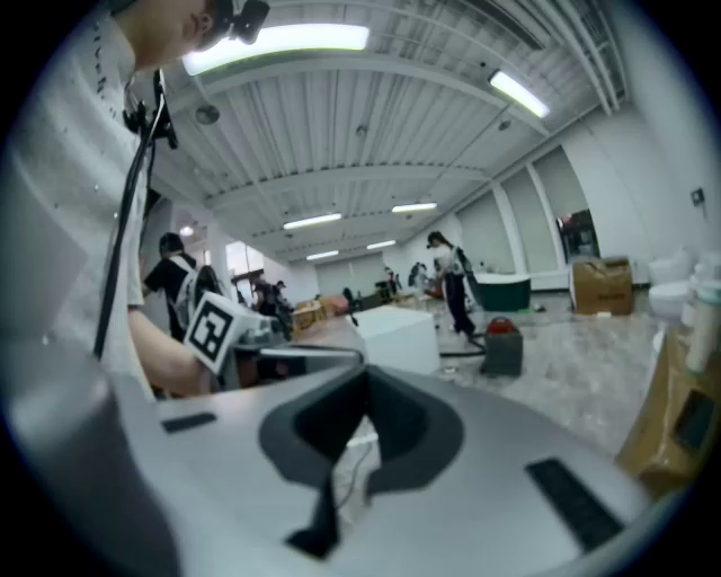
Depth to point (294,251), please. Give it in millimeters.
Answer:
5250 millimeters
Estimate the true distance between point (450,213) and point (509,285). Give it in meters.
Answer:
3.302 meters
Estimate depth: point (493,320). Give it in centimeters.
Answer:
126.2 centimeters
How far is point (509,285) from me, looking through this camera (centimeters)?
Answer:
223.3 centimeters
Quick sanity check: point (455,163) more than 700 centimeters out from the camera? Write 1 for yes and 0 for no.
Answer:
0
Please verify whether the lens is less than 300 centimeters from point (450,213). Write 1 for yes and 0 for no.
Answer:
0
